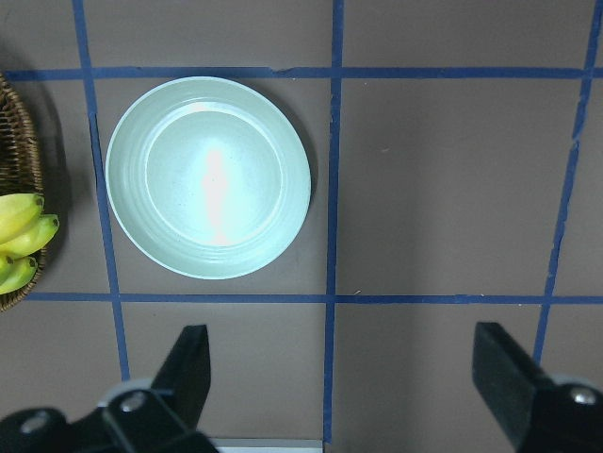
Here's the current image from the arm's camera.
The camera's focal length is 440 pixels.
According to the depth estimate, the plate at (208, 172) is 0.443m from the camera.
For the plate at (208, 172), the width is 0.196m.
